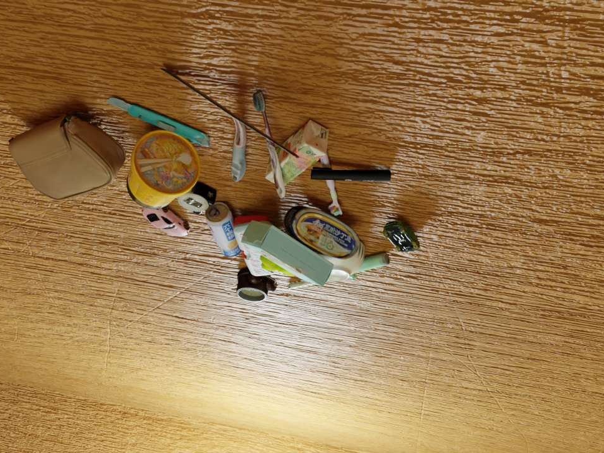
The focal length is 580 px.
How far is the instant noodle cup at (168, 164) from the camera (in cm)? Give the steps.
Opposite edges: (162, 129), (162, 207)
Real size ≈ 13.6 cm
Size in the image = 207 − 129 = 78 px
Distance = focal length × real size / size in the image = 580 × 13.6 / 78 = 101.1 cm
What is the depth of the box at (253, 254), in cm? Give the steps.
Opposite edges: (249, 215), (260, 276)
Real size ≈ 12.8 cm
Size in the image = √((260 − 249)² + (276 − 215)²) = 62 px
Distance = focal length × real size / size in the image = 580 × 12.8 / 62 = 119.7 cm
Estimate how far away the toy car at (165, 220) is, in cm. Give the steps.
Opposite edges: (143, 208), (188, 233)
Real size ≈ 10.9 cm
Size in the image = √((188 − 143)² + (233 − 208)²) = 51 px
Distance = focal length × real size / size in the image = 580 × 10.9 / 51 = 124.0 cm
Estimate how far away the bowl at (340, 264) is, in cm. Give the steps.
Opposite edges: (322, 257), (362, 243)
Real size ≈ 8.7 cm
Size in the image = √((362 − 322)² + (257 − 243)²) = 42 px
Distance = focal length × real size / size in the image = 580 × 8.7 / 42 = 120.1 cm
